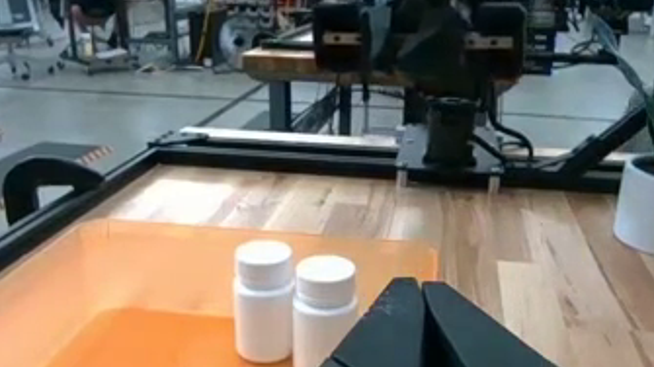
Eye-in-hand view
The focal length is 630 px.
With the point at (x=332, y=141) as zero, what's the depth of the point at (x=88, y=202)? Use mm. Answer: around -187 millimeters
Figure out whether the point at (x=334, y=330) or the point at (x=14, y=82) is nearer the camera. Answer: the point at (x=334, y=330)
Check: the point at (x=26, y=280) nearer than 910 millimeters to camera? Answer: yes
